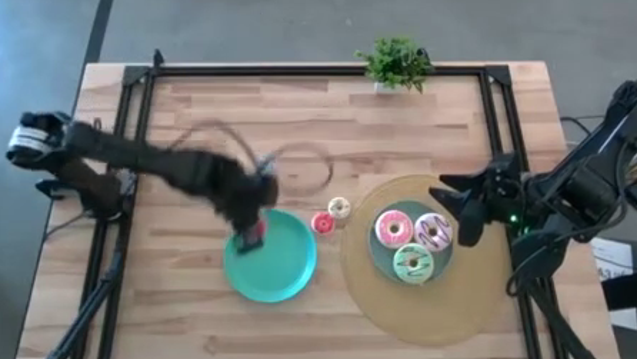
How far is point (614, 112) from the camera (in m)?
0.770
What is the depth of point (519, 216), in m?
0.673
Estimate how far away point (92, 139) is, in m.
0.670
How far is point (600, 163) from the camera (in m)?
0.627
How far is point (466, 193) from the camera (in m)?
0.696
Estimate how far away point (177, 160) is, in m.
0.716
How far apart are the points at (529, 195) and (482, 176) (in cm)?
8.1
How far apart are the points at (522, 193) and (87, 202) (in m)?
0.782
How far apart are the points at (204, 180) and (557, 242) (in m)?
0.506
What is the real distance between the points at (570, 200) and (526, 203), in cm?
6.1
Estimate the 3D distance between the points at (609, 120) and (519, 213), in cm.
27.4
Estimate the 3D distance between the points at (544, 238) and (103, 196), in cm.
77.3
